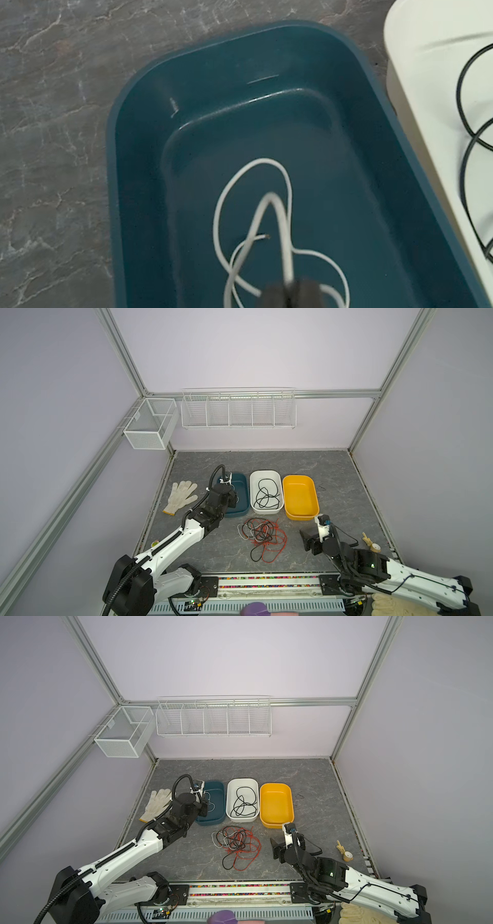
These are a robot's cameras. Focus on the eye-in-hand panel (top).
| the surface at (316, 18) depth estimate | 35.6 centimeters |
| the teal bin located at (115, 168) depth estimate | 24.9 centimeters |
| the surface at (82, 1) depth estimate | 39.9 centimeters |
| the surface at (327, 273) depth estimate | 27.2 centimeters |
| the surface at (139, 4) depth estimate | 38.9 centimeters |
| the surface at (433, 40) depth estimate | 30.9 centimeters |
